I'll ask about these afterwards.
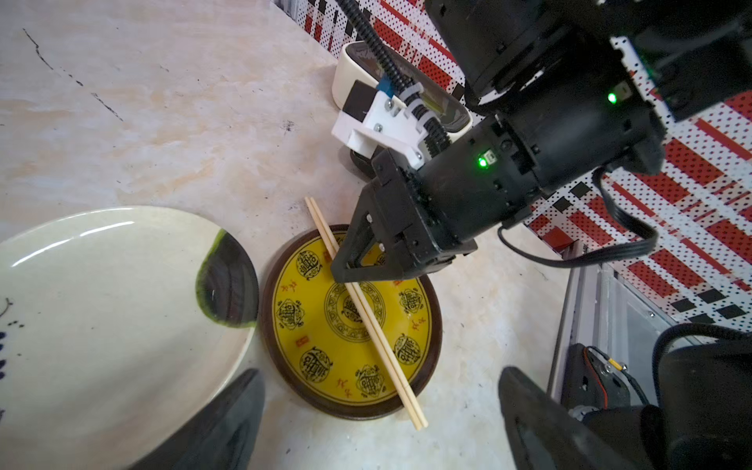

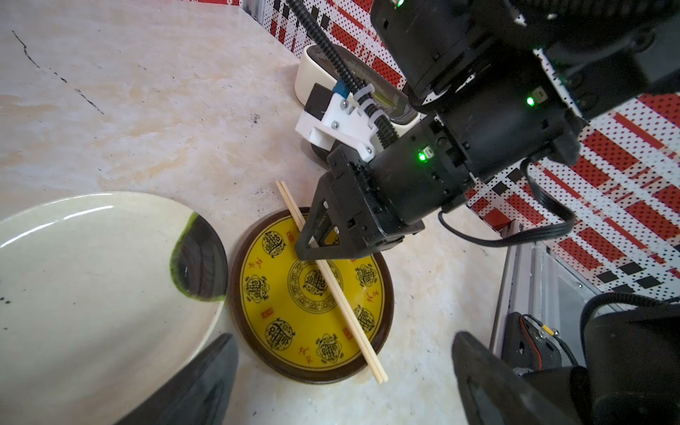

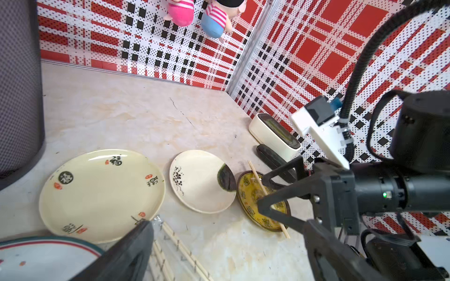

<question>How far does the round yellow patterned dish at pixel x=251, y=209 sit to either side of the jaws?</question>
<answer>right: 5.3 centimeters</answer>
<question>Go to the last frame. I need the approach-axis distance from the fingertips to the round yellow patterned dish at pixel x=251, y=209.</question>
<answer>18.6 centimeters</answer>
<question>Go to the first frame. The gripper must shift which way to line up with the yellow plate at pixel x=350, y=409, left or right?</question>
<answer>left</answer>
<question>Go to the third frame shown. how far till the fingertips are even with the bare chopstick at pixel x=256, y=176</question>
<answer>26.6 centimeters</answer>
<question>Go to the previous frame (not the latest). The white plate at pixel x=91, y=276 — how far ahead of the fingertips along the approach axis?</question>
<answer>6.8 centimeters</answer>
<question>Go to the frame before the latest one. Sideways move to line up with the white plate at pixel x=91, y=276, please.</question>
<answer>left: 17.6 centimeters</answer>
